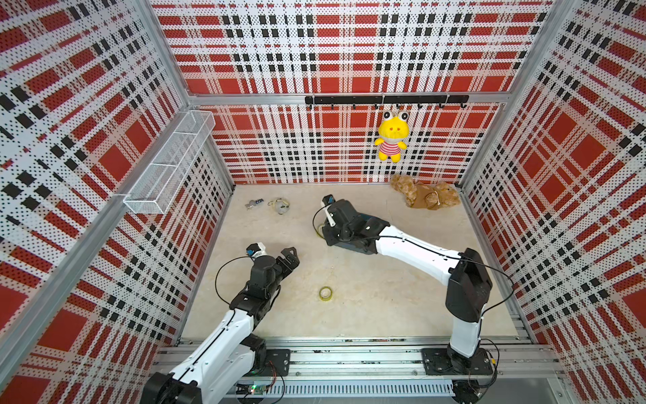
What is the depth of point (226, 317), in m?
0.56
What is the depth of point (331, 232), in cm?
76.3
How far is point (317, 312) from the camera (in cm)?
85.1
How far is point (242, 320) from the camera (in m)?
0.56
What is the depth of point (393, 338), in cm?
81.3
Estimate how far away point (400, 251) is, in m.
0.55
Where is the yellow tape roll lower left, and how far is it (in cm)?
(325, 294), 89.0 cm
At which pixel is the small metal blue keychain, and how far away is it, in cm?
(252, 203), 114.5 cm
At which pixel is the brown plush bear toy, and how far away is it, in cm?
(416, 195), 107.9 cm
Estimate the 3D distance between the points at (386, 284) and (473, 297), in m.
0.47
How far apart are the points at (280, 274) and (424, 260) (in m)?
0.43
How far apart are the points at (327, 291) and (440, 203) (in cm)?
60.4
